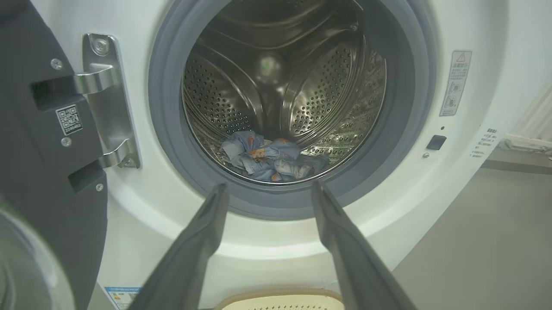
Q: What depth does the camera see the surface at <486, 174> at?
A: approx. 49.3 inches
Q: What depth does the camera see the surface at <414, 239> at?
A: approx. 16.2 inches
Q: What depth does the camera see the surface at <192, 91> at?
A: approx. 21.9 inches
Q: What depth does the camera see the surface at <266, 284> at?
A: approx. 17.2 inches
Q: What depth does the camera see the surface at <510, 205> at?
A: approx. 41.7 inches
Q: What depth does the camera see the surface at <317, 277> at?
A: approx. 18.0 inches
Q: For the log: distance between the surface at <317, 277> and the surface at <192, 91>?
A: approx. 21.7 inches
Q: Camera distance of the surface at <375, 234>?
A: approx. 15.2 inches
